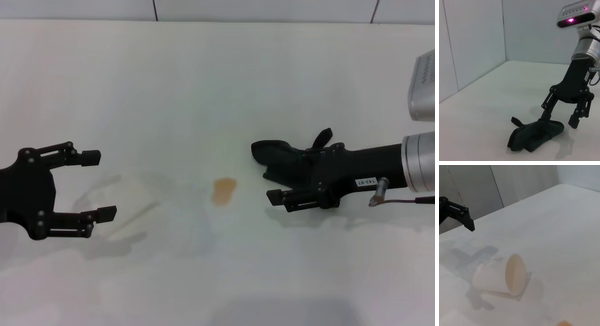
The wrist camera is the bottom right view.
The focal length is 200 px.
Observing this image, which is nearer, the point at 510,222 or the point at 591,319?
the point at 591,319

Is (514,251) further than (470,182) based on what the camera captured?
No

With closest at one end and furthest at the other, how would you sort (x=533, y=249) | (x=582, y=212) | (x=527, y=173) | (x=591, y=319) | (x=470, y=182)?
(x=591, y=319), (x=533, y=249), (x=582, y=212), (x=527, y=173), (x=470, y=182)

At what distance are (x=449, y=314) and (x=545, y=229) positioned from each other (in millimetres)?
303

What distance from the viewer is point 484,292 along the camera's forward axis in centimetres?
39.2

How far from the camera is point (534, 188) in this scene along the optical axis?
4.679ft

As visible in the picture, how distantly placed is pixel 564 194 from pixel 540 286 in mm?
420

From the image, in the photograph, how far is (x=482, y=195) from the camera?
6.631 feet

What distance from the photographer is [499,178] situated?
1.880 m

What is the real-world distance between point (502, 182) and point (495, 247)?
147.0 cm

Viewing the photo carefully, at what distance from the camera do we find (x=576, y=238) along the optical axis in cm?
46.7

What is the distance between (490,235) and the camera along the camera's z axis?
57.9cm

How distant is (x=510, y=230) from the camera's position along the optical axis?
575 mm

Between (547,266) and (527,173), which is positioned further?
(527,173)

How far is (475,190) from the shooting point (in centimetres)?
197.3

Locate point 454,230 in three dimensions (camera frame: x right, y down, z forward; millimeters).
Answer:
(-212, -48, 663)

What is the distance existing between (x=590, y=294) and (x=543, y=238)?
20.4cm

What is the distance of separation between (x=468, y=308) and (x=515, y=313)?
0.297 ft

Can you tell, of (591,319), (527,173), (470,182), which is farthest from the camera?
(470,182)

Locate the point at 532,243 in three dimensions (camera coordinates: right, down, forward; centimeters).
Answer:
(3.1, -0.4, 49.1)

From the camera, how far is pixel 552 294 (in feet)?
1.142

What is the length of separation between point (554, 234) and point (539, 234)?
40 mm

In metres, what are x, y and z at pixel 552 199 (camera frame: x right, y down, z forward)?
(0.110, -0.153, 0.683)
